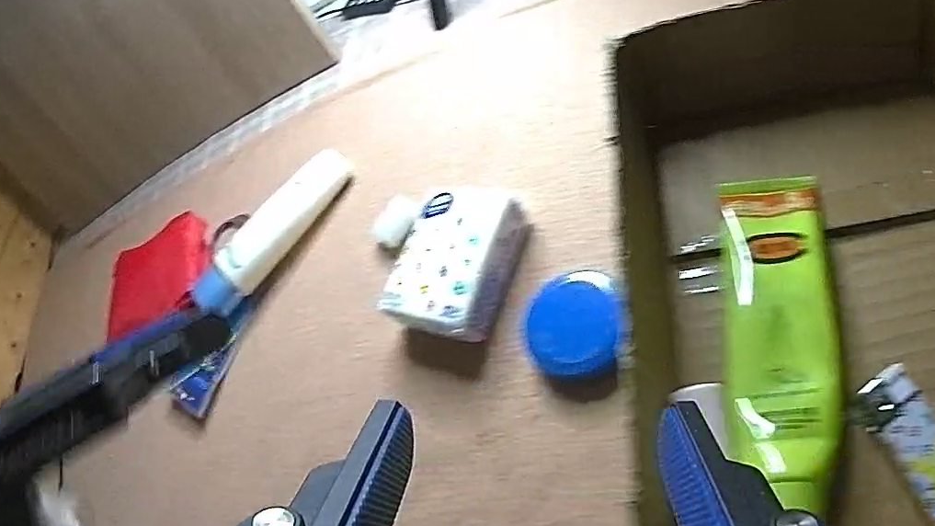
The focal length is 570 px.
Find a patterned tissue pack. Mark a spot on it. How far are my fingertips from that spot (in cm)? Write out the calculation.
Where the fingertips would meet: pixel (537, 424), depth: about 12.9 cm
Patterned tissue pack: pixel (453, 263), depth: about 27.1 cm
Forward = object depth - fingertip depth = 27.1 - 12.9 = 14.2 cm
Right of the fingertips: about -3.9 cm
Down from the fingertips: about -3.9 cm
Straight-line distance = sqrt(forward^2 + right^2 + down^2) = sqrt(14.2^2 + (-3.9)^2 + (-3.9)^2) = 15.2 cm
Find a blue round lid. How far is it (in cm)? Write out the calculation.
Position in the image: (575, 323)
Edge pixels: (565, 273), (581, 381)
Span in pixels = sqrt((581 - 565)^2 + (381 - 273)^2) = 109 px
True span: about 5.1 cm
Distance = focal length * true span / span in pixels = 570 * 5.1 / 109 = 26.7 cm
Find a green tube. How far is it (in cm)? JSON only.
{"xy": [784, 348], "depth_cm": 19.6}
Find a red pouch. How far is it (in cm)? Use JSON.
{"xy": [154, 265], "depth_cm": 38.6}
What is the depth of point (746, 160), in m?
0.26
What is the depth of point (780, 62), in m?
0.24
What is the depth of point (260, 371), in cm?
33.7
